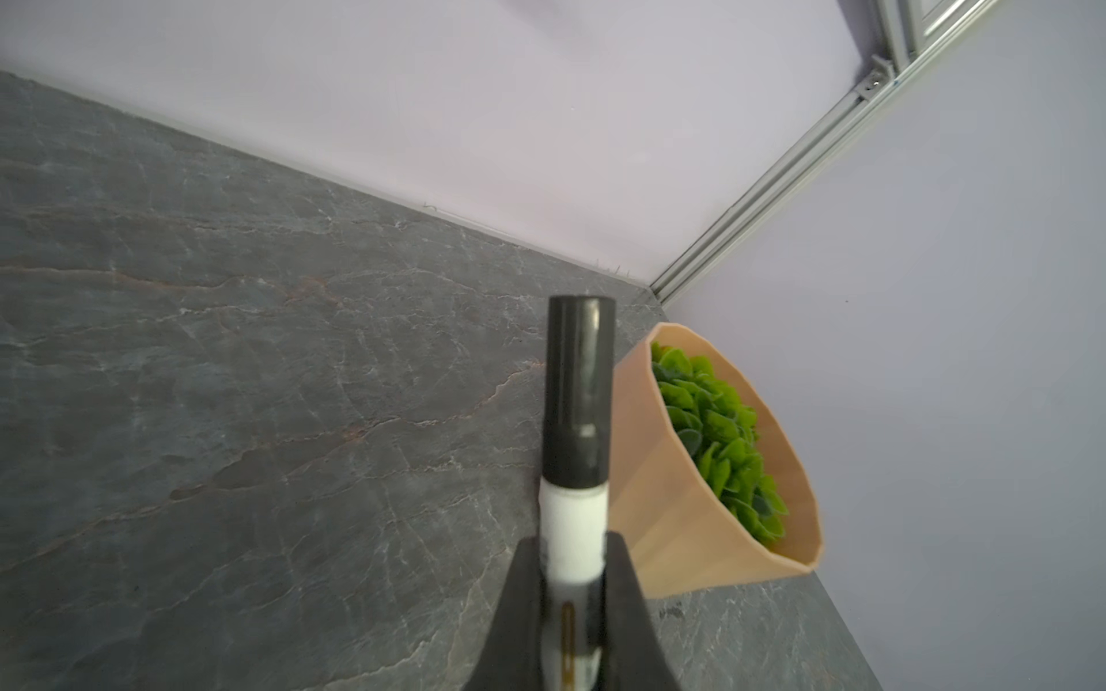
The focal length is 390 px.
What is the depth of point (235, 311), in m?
0.21
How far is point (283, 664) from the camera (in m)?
0.14
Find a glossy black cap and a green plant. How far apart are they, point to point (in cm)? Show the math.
Glossy black cap: at (581, 315), depth: about 6.9 cm
Green plant: at (712, 421), depth: about 19.0 cm
Gap in the image plane: about 8.2 cm
Depth gap = 19.0 - 6.9 = 12.1 cm
Distance = sqrt(gap in the image plane^2 + depth gap^2) = sqrt(8.2^2 + 12.1^2) = 14.6 cm
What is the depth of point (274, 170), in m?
0.28
